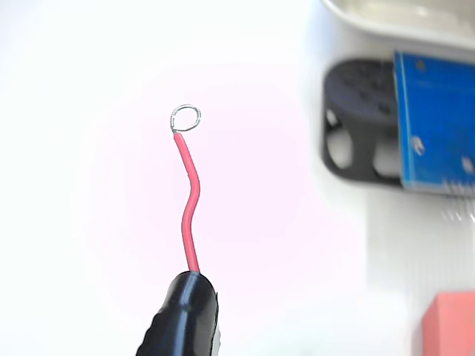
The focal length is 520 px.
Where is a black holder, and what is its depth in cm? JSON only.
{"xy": [355, 127], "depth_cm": 38.0}
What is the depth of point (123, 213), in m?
0.397
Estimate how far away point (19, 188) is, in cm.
41.5
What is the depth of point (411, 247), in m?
0.364
